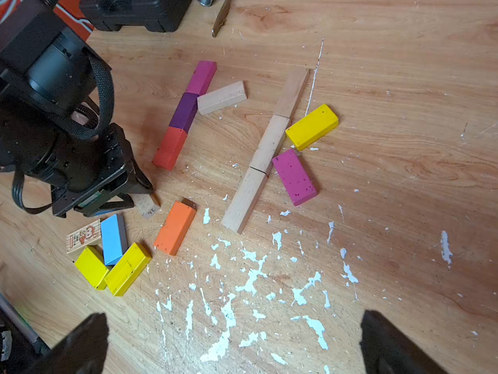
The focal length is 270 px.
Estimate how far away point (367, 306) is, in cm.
25.5
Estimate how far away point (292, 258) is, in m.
0.29
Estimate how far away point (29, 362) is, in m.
0.35
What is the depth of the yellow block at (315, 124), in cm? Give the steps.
True size ≈ 6.0 cm
Edge pixels: (292, 141), (333, 112)
Size in the image = √((333 − 292)² + (141 − 112)²) = 50 px
Depth = focal length × true size ÷ size in the image = 270 × 6.0 ÷ 50 = 32.4 cm
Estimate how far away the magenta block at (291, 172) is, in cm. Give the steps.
True size ≈ 6.2 cm
Edge pixels: (281, 153), (306, 200)
Size in the image = √((306 − 281)² + (200 − 153)²) = 53 px
Depth = focal length × true size ÷ size in the image = 270 × 6.2 ÷ 53 = 31.6 cm
